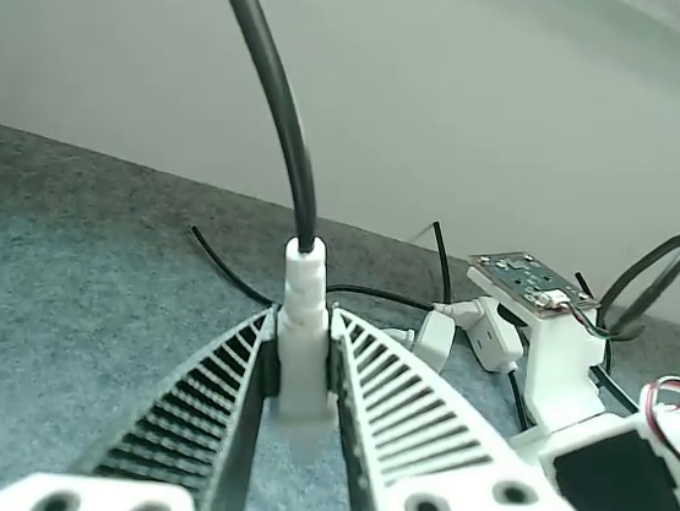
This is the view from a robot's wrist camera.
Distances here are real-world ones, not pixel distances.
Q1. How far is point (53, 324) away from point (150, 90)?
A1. Close to 18.7 cm.

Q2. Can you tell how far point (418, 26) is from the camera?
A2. It's 38.0 cm away.

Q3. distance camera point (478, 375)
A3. It's roughly 38.5 cm from the lens.

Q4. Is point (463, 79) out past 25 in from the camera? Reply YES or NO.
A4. NO.

